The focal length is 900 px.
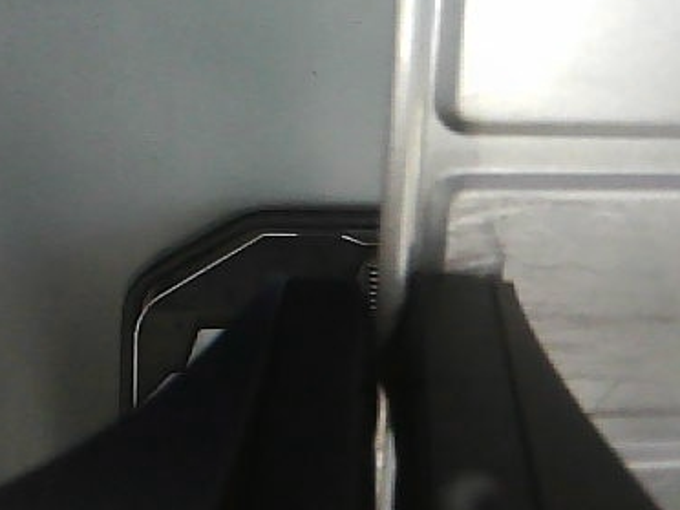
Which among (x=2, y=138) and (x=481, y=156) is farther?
(x=2, y=138)

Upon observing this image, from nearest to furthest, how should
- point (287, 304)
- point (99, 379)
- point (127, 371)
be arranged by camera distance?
point (287, 304) → point (127, 371) → point (99, 379)

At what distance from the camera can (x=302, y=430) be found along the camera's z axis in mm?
88

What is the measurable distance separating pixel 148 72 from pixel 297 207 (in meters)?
0.206

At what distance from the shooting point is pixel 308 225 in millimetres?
930

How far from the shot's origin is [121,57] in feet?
3.001

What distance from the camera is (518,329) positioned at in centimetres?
10.5

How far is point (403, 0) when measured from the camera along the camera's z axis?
0.396 feet

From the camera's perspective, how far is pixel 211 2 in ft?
2.923

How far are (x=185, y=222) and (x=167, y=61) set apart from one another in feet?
0.564

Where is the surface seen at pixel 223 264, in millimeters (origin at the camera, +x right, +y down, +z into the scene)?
(-115, 8, 913)

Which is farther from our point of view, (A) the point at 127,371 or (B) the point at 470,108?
(A) the point at 127,371

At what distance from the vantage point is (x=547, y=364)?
0.099m

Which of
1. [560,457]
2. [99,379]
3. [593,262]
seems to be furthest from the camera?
[99,379]

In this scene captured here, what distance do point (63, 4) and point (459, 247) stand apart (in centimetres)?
85.3

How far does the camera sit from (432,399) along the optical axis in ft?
0.300

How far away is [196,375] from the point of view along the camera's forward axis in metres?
0.093

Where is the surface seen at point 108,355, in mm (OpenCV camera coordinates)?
(-250, 107, 1015)

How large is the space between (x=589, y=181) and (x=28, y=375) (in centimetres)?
98.7

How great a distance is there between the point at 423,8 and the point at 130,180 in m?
0.879

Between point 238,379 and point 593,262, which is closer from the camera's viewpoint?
point 238,379

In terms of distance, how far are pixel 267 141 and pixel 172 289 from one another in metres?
0.185

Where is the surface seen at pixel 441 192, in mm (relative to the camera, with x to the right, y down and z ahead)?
(14, -9, 126)
